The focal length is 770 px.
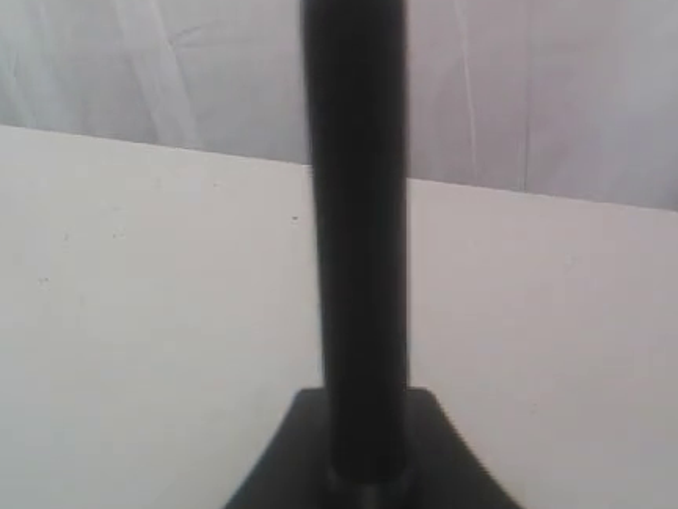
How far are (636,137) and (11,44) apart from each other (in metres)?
0.71

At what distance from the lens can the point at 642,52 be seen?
57.8cm

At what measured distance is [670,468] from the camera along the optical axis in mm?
370

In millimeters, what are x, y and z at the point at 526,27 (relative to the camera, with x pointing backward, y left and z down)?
(-615, -150, -181)

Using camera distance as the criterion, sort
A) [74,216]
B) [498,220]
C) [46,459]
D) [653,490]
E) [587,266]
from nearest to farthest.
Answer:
[653,490]
[46,459]
[587,266]
[498,220]
[74,216]

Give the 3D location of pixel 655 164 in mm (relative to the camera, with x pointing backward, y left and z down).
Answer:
(-619, -254, -72)

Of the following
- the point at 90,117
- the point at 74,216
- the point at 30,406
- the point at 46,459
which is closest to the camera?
the point at 46,459

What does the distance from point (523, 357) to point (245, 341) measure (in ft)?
0.56

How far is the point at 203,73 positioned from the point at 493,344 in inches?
18.97

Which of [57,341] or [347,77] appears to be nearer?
[347,77]

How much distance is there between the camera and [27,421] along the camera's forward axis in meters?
0.45

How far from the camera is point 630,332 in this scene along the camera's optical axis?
0.45 meters

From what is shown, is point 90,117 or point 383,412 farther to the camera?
point 90,117

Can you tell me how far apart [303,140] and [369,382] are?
0.71 m

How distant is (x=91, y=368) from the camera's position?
48.3cm

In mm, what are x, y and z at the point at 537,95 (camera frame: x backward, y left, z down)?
(-642, -166, -133)

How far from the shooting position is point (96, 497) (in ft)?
1.31

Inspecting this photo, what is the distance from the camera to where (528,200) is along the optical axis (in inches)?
22.83

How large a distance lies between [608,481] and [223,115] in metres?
0.58

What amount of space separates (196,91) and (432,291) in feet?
1.40

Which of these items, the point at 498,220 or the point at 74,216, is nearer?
the point at 498,220

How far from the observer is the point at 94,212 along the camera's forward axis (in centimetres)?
64.5

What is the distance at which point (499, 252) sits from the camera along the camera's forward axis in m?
0.53
